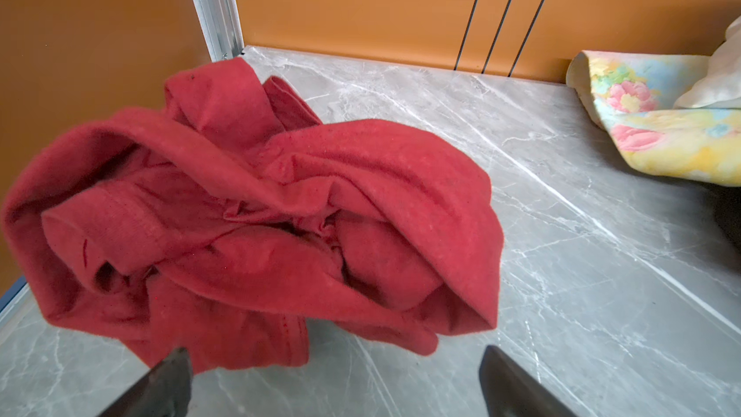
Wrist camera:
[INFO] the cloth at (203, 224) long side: 0.244 m.
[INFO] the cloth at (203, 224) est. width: 0.162 m.
